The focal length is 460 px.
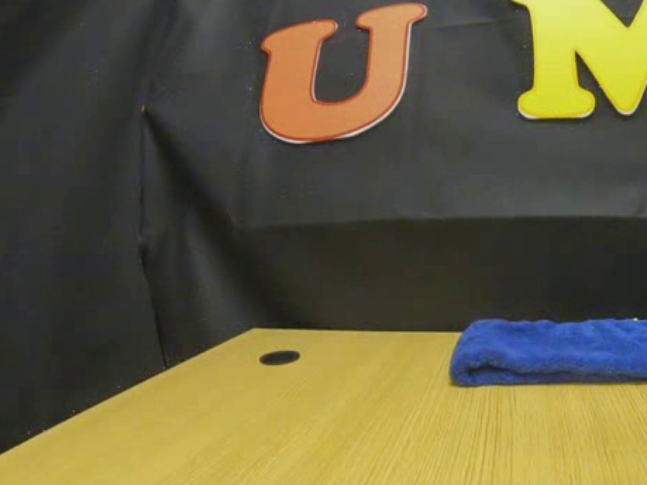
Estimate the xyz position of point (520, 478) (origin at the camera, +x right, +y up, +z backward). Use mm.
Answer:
(119, -173, -231)

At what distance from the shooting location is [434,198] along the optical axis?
0.637 m

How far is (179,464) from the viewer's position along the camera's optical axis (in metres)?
0.306

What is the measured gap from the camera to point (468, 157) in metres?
0.618

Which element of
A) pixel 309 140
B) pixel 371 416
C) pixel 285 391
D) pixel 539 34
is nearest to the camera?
pixel 371 416

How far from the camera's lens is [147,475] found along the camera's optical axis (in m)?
0.287

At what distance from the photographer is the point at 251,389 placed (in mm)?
475

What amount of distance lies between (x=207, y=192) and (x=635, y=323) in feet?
2.402

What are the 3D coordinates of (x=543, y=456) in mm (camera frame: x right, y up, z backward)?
(148, -170, -254)

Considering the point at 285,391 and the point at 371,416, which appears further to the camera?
the point at 285,391

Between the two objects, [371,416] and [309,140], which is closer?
[371,416]

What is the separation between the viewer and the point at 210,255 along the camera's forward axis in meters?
0.840

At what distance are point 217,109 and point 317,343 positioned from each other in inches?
20.62

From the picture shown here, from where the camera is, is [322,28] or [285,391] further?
[322,28]

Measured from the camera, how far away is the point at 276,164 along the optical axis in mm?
770

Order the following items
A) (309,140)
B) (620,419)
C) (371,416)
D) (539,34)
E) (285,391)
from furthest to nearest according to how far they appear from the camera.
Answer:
(309,140)
(539,34)
(285,391)
(371,416)
(620,419)

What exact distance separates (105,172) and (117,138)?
8.1 cm

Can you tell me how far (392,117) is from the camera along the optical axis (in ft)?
2.240

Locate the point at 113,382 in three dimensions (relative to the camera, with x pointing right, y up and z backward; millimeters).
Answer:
(-426, -269, -770)

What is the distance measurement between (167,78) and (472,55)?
603mm

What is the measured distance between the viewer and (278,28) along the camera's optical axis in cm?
79.8

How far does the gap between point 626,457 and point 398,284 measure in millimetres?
463

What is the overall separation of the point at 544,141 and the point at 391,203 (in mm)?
246
